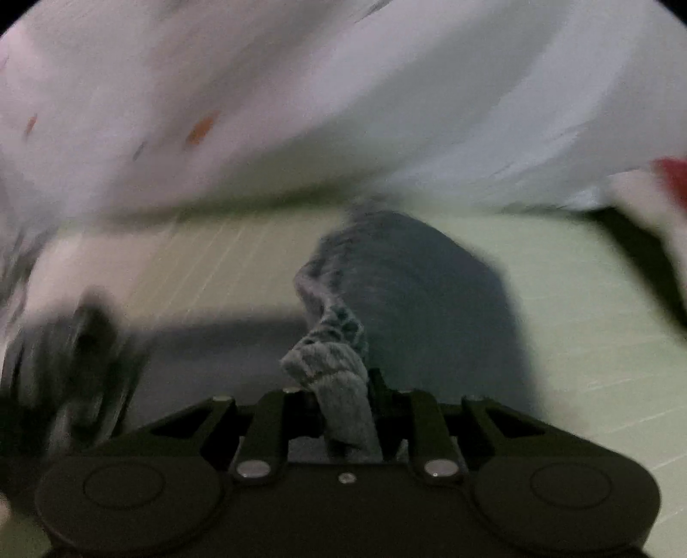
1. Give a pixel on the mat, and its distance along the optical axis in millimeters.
579,301, 280 millimeters
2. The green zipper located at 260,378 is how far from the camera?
This image doesn't seem to have a green zipper in it.
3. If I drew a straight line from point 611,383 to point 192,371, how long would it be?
Straight-line distance, point 611,383 to point 192,371: 357 millimeters.
